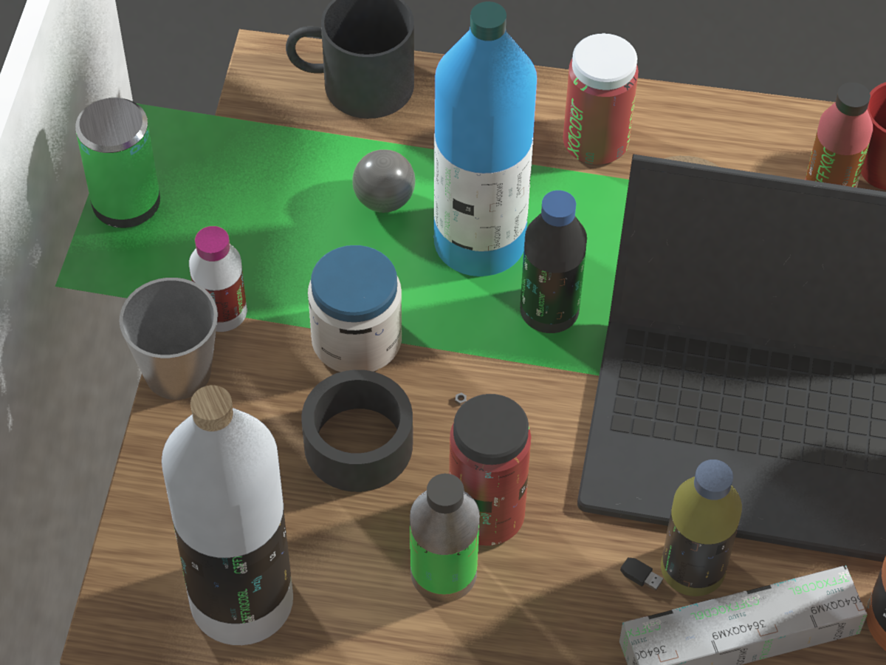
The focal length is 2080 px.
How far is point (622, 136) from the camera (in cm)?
201.6
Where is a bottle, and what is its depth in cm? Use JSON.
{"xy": [220, 275], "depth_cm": 186.3}
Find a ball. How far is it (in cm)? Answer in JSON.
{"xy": [383, 181], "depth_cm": 196.3}
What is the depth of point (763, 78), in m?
3.063
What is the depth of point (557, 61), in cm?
307.9
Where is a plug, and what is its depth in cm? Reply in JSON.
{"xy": [640, 573], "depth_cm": 178.1}
